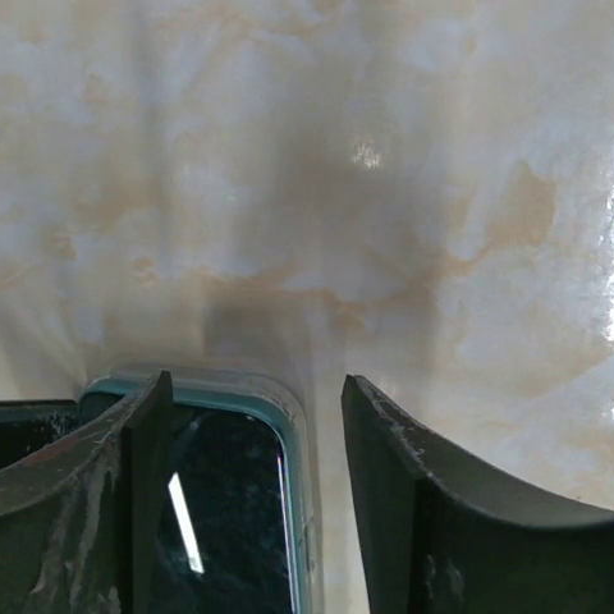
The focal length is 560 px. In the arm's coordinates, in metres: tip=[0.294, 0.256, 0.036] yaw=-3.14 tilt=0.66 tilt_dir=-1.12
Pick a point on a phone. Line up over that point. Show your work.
Phone: at (223, 512)
Spot straight below the gripper: (280, 361)
Offset right in the image ≈ -0.011 m
Offset up in the image ≈ -0.043 m
Image right, in the arm's axes = (cos(yaw), sin(yaw)) = (cos(-3.14), sin(-3.14)) = (-1.000, -0.002)
Image up, in the arm's axes = (-sin(yaw), cos(yaw)) = (0.002, -1.000)
Move = offset right × image right + offset up × image up = -0.011 × (-1.000, -0.002) + (-0.043) × (0.002, -1.000) = (0.011, 0.043) m
New position = tip + move = (0.294, 0.256) + (0.011, 0.043) = (0.305, 0.299) m
Distance to move = √(0.011² + 0.043²) = 0.044 m
Lined up already (within 0.02 m)? 0.044 ≥ 0.02, so no
